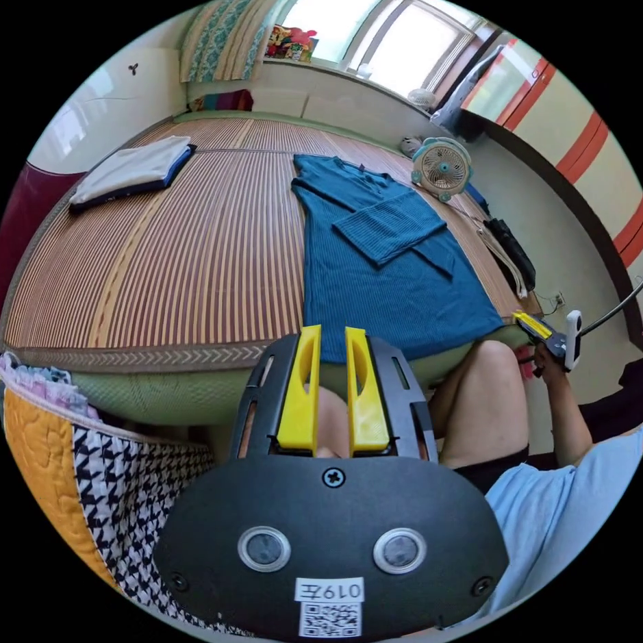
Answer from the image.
the spot at <327, 219> depth (from camera)	0.397 m
the spot at <233, 271> depth (from camera)	0.292 m
the spot at <402, 310> depth (from camera)	0.370 m
the spot at <307, 184> depth (from camera)	0.413 m
the spot at <459, 437> depth (from camera)	0.354 m
the spot at <311, 216> depth (from camera)	0.363 m
the spot at <198, 304> depth from viewpoint	0.253 m
the spot at <402, 310> distance from the spot at <198, 304>	0.366 m
